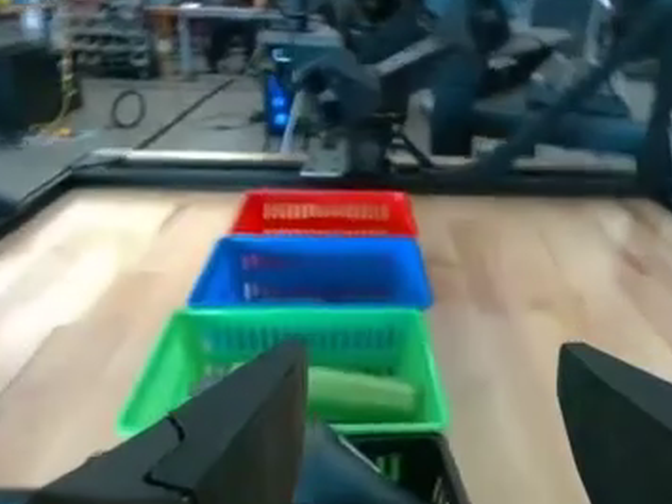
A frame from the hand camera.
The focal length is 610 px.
The 3D distance between the surface at (625, 106) and the surface at (163, 78) comes to 152.9 inches.
The surface at (423, 159) lies at roughly 31.5 inches from the camera.
Between the surface at (138, 48) and the surface at (410, 382), the nearer to the camera turns out to be the surface at (410, 382).
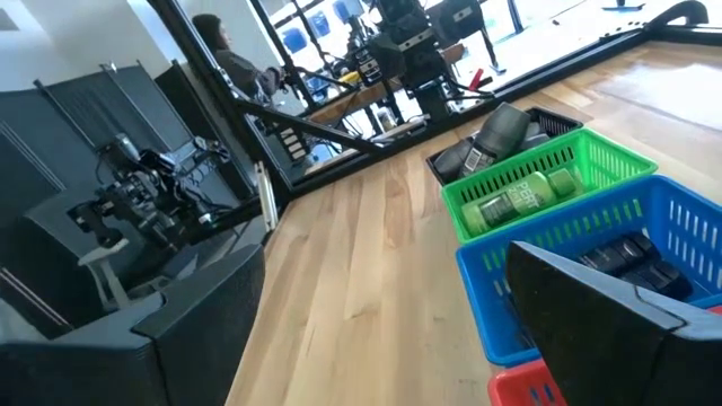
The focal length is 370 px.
The 3D distance between the surface at (565, 63) and the surface at (23, 121) comes to 122.7 inches.
The surface at (565, 63) lies at roughly 26.9 inches from the camera.
Between the surface at (468, 118) and the surface at (23, 121), the nearer to the camera turns out to be the surface at (468, 118).
